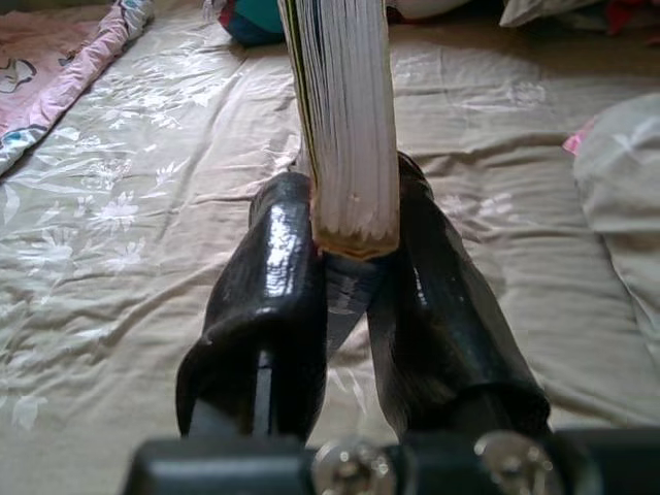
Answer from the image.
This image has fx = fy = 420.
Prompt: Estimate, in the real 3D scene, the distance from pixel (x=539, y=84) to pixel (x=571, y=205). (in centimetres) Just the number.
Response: 28.8

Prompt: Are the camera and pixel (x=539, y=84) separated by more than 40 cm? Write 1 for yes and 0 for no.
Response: 1

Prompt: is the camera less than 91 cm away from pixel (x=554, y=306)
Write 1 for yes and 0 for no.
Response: 1

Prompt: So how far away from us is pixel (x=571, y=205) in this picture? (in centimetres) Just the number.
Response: 52.0

